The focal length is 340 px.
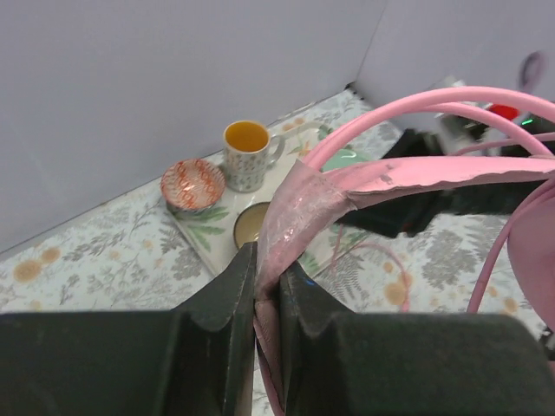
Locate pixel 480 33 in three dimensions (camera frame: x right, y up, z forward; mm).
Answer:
(433, 366, 691)

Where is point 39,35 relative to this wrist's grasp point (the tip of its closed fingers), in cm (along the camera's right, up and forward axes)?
(-27.7, 22.9, 25.5)

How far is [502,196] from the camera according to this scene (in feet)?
1.098

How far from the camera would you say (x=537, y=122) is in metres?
0.282

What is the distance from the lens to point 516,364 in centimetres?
3.1

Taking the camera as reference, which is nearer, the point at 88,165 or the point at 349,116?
the point at 88,165

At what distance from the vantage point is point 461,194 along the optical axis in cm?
32.3

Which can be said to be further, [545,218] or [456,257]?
[456,257]

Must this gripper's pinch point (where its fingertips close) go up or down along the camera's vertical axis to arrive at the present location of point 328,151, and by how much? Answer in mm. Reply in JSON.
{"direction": "up", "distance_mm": 42}

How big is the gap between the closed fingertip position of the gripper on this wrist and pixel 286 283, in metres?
0.050

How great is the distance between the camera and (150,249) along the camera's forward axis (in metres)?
0.618

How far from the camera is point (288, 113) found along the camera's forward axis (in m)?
0.879

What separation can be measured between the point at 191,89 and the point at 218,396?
2.055ft

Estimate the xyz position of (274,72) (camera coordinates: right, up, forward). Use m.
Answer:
(0.008, 0.300, 0.732)

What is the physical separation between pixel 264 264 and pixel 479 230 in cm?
80.2

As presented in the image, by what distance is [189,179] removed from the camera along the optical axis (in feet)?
2.236

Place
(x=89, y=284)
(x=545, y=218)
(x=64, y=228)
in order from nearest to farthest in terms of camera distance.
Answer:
(x=545, y=218) → (x=89, y=284) → (x=64, y=228)

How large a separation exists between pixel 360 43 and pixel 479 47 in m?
0.278

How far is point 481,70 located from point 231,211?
61.2 centimetres

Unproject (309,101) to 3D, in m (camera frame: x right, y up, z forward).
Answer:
(0.103, 0.293, 0.910)

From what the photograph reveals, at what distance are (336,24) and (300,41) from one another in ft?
0.349

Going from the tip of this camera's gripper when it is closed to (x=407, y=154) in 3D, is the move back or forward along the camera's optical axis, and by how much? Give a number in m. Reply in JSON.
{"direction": "forward", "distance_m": 0.180}

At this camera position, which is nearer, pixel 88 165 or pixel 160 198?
pixel 88 165

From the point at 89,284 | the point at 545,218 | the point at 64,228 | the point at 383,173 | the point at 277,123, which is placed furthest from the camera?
the point at 277,123

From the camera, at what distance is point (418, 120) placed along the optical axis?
88.6 centimetres

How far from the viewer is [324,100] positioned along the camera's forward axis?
923 mm

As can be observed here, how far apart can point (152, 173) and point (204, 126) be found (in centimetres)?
14.6
